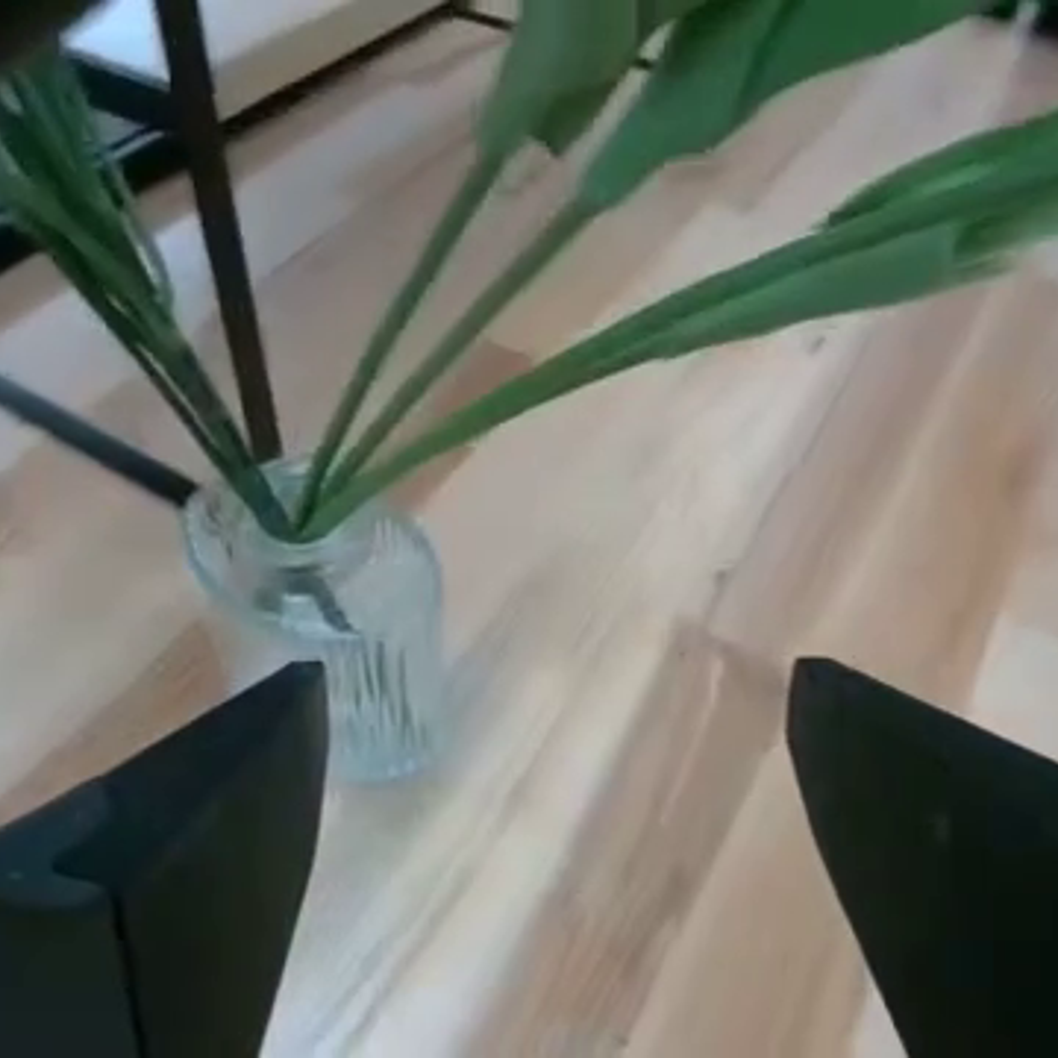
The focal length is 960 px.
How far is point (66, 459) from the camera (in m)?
0.335
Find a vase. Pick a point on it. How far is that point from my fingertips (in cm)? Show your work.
Where the fingertips would meet: pixel (570, 704), depth ~ 11.0 cm
Vase: pixel (321, 624), depth ~ 21.2 cm
Forward = object depth - fingertip depth = 21.2 - 11.0 = 10.2 cm
Right of the fingertips ~ -4.6 cm
Down from the fingertips ~ 0.0 cm
Straight-line distance = sqrt(forward**2 + right**2 + down**2) = sqrt(10.2**2 + (-4.6)**2 + 0.0**2) = 11.2 cm
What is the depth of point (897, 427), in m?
0.360
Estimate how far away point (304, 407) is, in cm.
35.8
